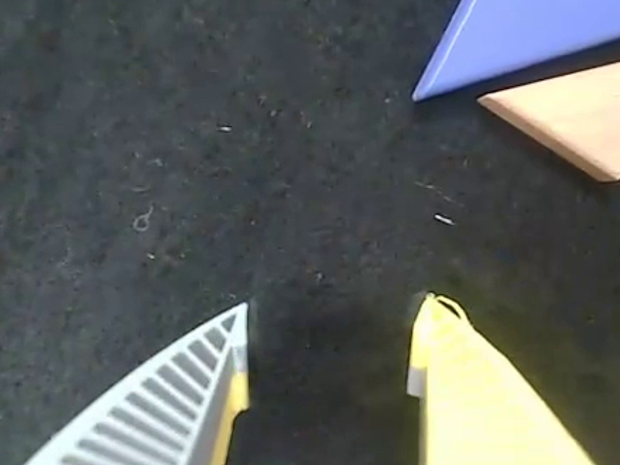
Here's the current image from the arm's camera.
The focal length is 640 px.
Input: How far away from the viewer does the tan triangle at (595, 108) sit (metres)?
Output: 0.140 m
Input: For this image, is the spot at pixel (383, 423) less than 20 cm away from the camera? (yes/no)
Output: Yes
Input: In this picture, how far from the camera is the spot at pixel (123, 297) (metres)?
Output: 0.137 m
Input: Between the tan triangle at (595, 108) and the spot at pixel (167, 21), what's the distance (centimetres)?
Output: 9.3 cm
